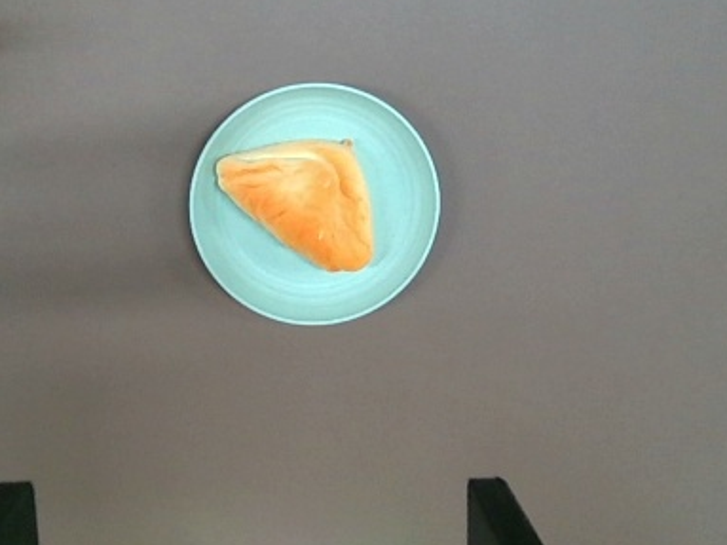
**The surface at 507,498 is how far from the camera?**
approx. 0.132 m

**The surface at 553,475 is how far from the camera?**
approx. 0.720 m

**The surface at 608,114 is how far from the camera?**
approx. 0.607 m

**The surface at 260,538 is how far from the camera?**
approx. 0.708 m

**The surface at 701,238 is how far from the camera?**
approx. 0.655 m

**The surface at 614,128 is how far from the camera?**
approx. 0.612 m

